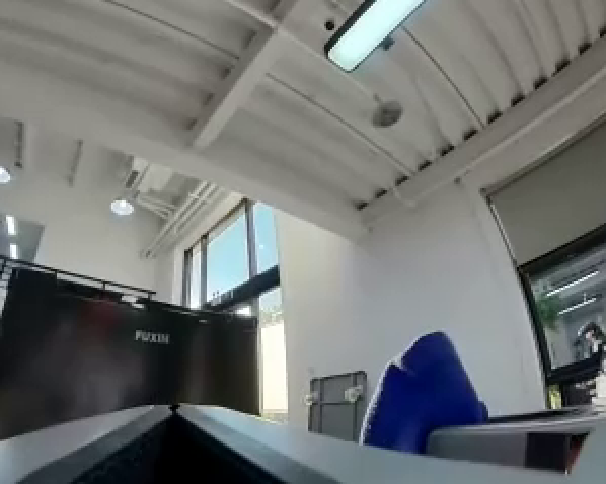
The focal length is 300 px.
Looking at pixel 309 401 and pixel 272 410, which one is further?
pixel 272 410

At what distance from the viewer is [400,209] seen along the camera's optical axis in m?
3.16

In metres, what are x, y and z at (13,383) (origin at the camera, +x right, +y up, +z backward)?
(-0.317, -0.171, -0.222)

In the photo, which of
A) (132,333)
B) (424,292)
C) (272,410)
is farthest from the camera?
(272,410)

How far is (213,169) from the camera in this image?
7.045 feet

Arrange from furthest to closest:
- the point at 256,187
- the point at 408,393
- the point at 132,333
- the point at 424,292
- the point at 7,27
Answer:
the point at 424,292
the point at 256,187
the point at 7,27
the point at 132,333
the point at 408,393

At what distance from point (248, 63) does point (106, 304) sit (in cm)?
166.9

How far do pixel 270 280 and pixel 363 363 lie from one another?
7.033ft

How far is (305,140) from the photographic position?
8.052 feet

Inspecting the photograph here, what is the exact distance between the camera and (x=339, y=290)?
11.158 ft

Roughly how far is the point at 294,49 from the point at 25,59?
1.70 m

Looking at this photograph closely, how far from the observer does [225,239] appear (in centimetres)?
601.7

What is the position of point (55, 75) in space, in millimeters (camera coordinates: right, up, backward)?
(-1463, 1147, -1400)

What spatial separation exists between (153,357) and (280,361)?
401.1cm

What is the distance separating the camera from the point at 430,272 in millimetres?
2821

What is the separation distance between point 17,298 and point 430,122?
2.83 meters

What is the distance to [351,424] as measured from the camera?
108.03 inches

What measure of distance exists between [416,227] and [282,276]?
179.0 cm

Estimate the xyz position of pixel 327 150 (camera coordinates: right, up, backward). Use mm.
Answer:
(219, 740, -2604)

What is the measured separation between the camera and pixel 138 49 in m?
1.48

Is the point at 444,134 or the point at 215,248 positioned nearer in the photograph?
the point at 444,134

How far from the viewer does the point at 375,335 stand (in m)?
2.97

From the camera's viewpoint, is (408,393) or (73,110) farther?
(73,110)
